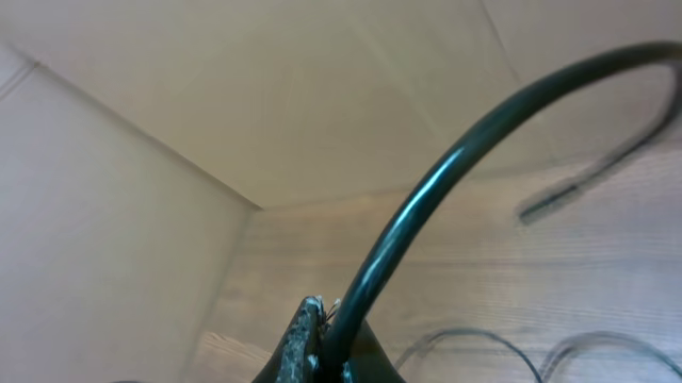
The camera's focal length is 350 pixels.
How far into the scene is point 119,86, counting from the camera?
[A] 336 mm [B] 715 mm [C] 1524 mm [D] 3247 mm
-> B
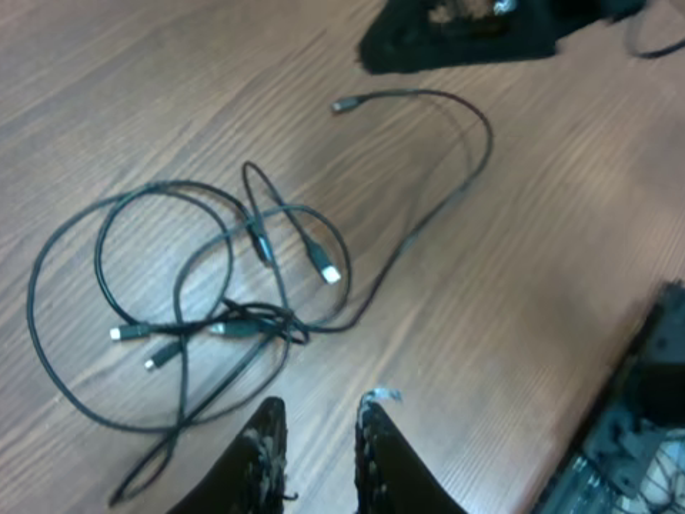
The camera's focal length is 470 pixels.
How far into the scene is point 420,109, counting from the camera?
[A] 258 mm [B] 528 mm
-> B
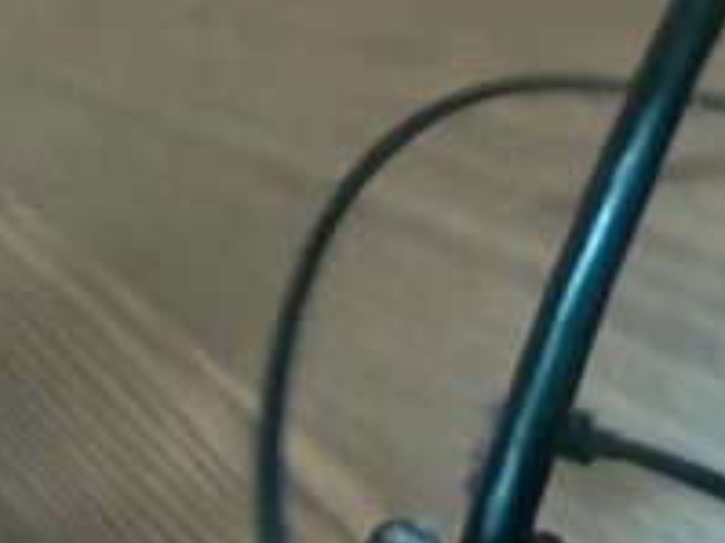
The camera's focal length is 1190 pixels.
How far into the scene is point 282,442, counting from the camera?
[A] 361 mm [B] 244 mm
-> A
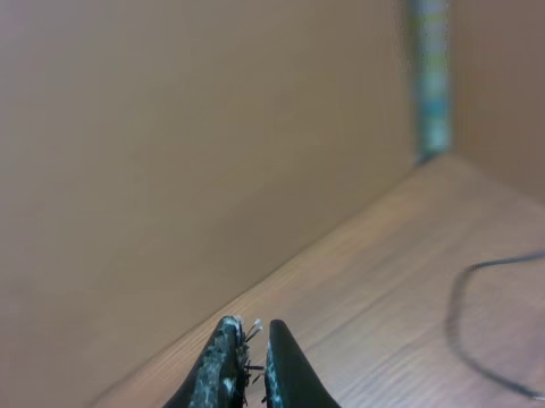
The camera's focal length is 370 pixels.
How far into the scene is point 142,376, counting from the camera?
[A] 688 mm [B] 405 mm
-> A
